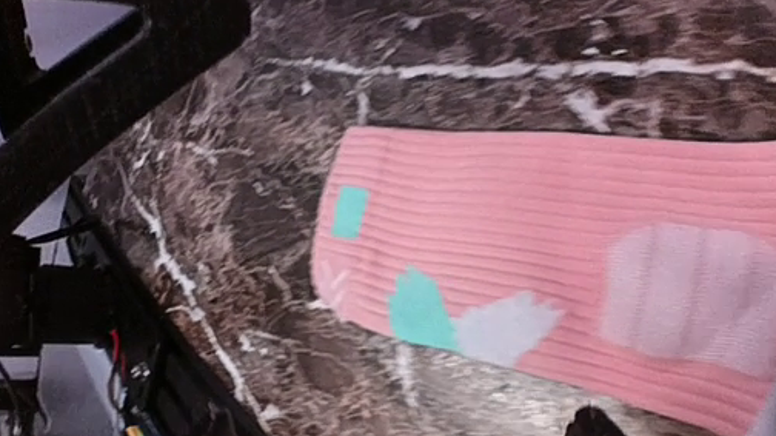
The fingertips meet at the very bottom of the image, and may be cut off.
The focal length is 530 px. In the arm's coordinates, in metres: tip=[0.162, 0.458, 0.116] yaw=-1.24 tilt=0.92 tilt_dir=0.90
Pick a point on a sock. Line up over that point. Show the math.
Sock: pixel (710, 284)
Spot straight below the gripper: (582, 365)
Offset right in the image ≈ 0.041 m
Offset up in the image ≈ 0.024 m
Image right, in the arm's axes = (cos(yaw), sin(yaw)) = (cos(-1.24), sin(-1.24)) = (0.325, -0.946)
Image up, in the arm's axes = (-sin(yaw), cos(yaw)) = (0.946, 0.325)
Move = offset right × image right + offset up × image up = 0.041 × (0.325, -0.946) + 0.024 × (0.946, 0.325) = (0.036, -0.031) m
New position = tip + move = (0.162, 0.458) + (0.036, -0.031) = (0.198, 0.427) m
Length of the move = √(0.036² + (-0.031)²) = 0.048 m
Lined up to begin with (within 0.02 m)? 0.048 ≥ 0.02, so no
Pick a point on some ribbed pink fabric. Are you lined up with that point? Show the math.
Ribbed pink fabric: pixel (498, 214)
Spot straight below the gripper: (582, 365)
Offset right in the image ≈ -0.030 m
Offset up in the image ≈ 0.051 m
Image right, in the arm's axes = (cos(yaw), sin(yaw)) = (cos(-1.24), sin(-1.24)) = (0.325, -0.946)
Image up, in the arm's axes = (-sin(yaw), cos(yaw)) = (0.946, 0.325)
Move = offset right × image right + offset up × image up = -0.030 × (0.325, -0.946) + 0.051 × (0.946, 0.325) = (0.038, 0.045) m
New position = tip + move = (0.162, 0.458) + (0.038, 0.045) = (0.200, 0.503) m
Length of the move = √(0.038² + 0.045²) = 0.059 m
Lined up (within 0.02 m)? 0.059 ≥ 0.02, so no
